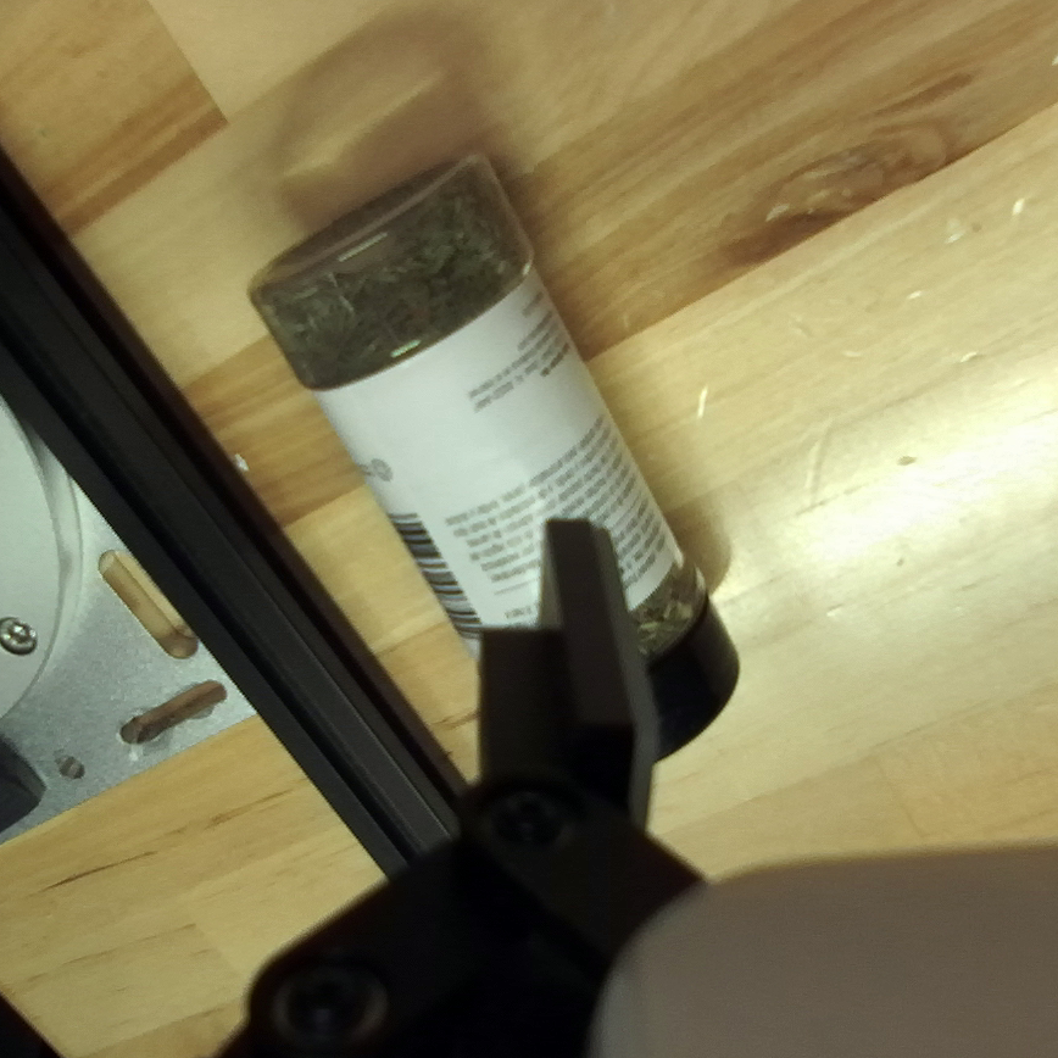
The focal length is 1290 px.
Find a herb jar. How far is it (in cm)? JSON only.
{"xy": [496, 429], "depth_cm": 20.7}
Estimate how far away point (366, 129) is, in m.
0.229
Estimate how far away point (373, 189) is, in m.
0.234
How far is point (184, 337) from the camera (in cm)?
25.4
